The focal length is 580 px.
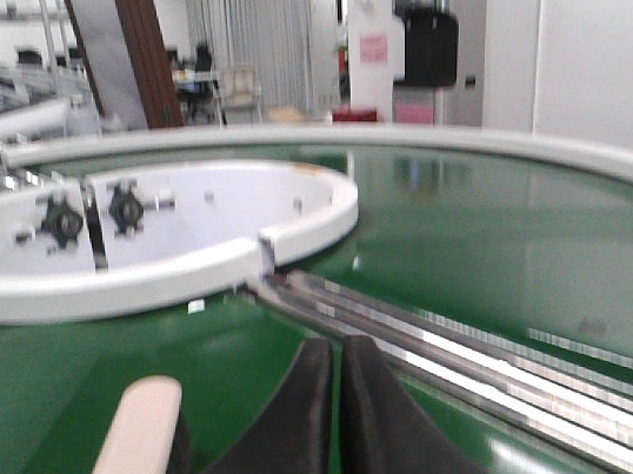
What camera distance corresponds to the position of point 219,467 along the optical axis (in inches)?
2.99

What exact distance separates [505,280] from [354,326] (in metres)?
0.193

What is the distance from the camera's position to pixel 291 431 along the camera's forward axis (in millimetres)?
84

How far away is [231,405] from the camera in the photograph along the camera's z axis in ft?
1.460

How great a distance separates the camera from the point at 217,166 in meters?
1.144

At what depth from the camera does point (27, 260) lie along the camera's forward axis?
97.9 centimetres

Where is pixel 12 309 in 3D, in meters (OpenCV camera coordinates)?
(-0.300, 0.072, 0.593)

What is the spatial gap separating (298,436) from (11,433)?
42.2 centimetres

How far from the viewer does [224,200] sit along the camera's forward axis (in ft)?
3.747

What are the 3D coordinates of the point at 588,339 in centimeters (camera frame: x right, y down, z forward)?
(23.8, 9.0, 50.7)

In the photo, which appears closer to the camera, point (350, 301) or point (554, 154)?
point (350, 301)

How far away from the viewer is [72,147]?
5.050 feet

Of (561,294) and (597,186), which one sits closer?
(561,294)

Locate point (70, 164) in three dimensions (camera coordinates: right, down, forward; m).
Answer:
(-0.613, -0.182, 1.485)

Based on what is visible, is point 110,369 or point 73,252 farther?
point 73,252

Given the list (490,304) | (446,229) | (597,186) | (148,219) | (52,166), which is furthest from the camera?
(52,166)

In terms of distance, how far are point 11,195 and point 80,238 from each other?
5.12 inches

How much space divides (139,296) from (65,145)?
109.1 centimetres

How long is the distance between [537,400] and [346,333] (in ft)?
0.598

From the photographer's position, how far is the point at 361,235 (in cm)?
81.6

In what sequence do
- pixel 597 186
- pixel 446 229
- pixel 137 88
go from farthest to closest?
pixel 137 88 → pixel 597 186 → pixel 446 229

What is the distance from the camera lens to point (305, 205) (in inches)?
41.12

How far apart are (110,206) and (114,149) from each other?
551mm
